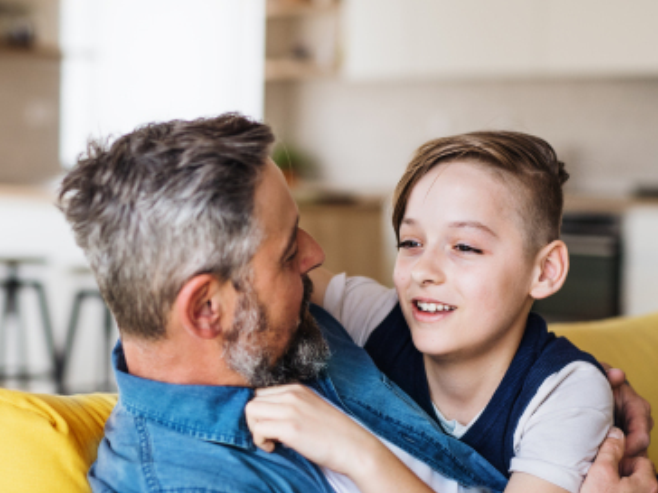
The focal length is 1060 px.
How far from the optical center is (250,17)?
25.9ft

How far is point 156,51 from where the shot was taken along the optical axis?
7.39 metres

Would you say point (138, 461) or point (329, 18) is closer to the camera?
point (138, 461)

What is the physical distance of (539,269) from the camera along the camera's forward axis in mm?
1399

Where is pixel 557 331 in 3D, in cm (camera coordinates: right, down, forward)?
(41, 15, 192)

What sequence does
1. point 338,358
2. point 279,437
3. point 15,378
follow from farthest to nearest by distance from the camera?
point 15,378 > point 338,358 > point 279,437

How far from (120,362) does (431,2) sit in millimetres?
6240

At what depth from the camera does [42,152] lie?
7.10 metres

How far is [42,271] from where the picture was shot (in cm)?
532

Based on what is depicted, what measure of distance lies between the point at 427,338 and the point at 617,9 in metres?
5.62

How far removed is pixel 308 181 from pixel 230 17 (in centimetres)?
136

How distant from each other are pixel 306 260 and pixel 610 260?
5.00 metres

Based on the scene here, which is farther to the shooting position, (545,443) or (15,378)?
(15,378)

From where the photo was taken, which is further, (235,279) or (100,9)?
(100,9)

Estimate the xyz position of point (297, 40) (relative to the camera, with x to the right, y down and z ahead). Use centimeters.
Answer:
(-24, -159, 821)

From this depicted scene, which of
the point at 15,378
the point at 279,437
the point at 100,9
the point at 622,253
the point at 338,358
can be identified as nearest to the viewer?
the point at 279,437

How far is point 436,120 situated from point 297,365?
258 inches

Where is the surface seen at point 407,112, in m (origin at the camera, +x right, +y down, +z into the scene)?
(0.58, -0.98, 7.79)

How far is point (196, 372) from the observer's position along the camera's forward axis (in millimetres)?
1190

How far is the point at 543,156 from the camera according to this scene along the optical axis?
4.63 feet

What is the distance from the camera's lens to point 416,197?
140cm

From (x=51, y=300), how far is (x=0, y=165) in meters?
2.02

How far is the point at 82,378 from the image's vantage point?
527 cm
